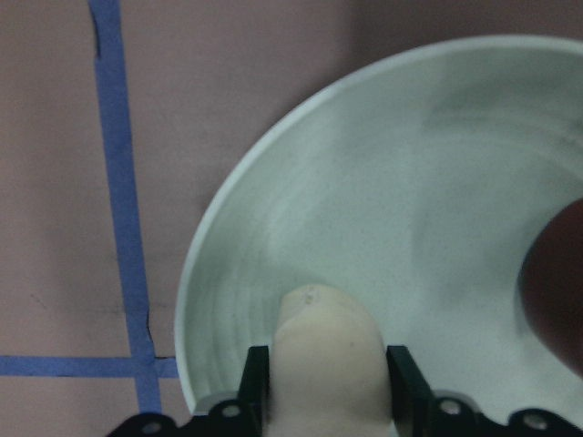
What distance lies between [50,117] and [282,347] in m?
0.11

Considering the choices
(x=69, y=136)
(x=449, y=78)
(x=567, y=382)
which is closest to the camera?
(x=449, y=78)

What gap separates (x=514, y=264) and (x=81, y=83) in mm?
167

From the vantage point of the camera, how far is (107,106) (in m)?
0.14

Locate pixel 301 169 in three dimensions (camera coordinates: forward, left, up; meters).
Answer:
(0.142, -0.002, 0.016)

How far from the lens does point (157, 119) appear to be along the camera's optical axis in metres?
0.15

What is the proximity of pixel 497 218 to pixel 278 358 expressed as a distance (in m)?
0.09

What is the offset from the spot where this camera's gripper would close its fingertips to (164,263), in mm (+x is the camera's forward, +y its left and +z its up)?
(2, 62, 41)

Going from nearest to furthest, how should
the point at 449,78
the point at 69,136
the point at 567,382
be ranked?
the point at 449,78 < the point at 69,136 < the point at 567,382

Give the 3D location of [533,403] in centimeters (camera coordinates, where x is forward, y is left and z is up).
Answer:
(17.5, -9.9, -7.8)

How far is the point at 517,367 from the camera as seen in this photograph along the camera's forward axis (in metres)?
0.17

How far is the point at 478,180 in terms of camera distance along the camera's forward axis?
147mm

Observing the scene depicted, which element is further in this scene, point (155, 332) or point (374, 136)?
point (155, 332)

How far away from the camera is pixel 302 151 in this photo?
0.14 metres

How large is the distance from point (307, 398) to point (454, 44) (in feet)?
0.37

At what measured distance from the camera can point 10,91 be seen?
144 millimetres

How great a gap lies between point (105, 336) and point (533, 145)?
178mm

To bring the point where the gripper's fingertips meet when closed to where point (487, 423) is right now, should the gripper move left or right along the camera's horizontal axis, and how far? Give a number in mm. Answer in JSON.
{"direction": "right", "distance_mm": 39}

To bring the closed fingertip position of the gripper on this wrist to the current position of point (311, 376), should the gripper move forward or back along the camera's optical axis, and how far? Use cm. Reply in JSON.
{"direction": "back", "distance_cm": 2.6}

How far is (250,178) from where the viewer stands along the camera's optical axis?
0.13 m

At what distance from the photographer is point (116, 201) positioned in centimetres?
15.6

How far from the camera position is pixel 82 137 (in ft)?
0.49

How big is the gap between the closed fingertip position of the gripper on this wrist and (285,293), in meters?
0.03

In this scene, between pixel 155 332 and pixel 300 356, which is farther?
pixel 155 332

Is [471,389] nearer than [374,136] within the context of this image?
No

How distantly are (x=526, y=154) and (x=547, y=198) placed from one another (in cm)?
1.9

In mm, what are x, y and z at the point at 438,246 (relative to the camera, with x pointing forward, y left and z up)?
(155, -53, -10)
